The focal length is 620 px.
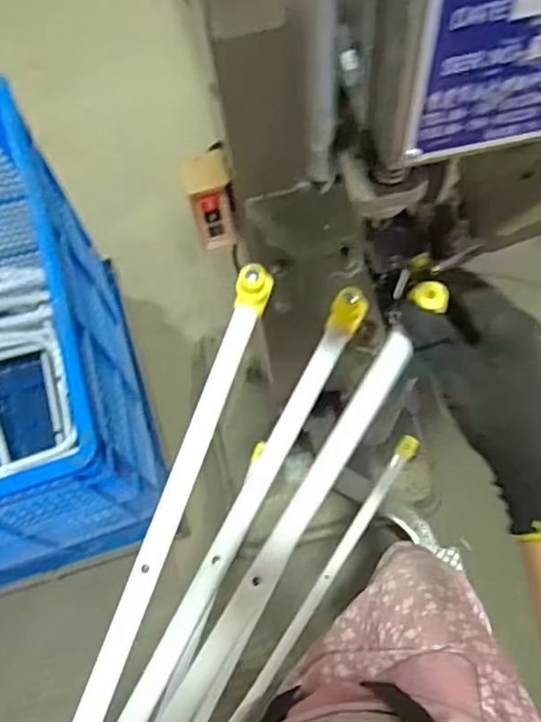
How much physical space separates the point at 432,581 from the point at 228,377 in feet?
1.398

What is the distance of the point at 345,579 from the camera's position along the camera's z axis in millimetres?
1248

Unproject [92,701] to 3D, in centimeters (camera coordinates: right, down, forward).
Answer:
(-10.2, 19.6, 34.0)

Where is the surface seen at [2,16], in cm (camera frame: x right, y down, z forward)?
(-83.1, -105.1, 228.6)

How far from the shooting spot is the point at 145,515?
1.207m

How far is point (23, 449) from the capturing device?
148.8cm

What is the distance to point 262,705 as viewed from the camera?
68.4 cm

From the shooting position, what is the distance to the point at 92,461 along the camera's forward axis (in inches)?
34.16

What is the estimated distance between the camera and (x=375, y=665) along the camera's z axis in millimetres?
635

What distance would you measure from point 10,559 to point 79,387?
0.476 meters

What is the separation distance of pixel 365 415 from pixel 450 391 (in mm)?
54

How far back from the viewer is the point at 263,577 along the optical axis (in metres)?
0.350

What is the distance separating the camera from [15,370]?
1.477 meters

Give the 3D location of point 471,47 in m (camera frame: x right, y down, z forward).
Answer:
(0.058, -0.086, 0.188)

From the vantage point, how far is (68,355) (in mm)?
887
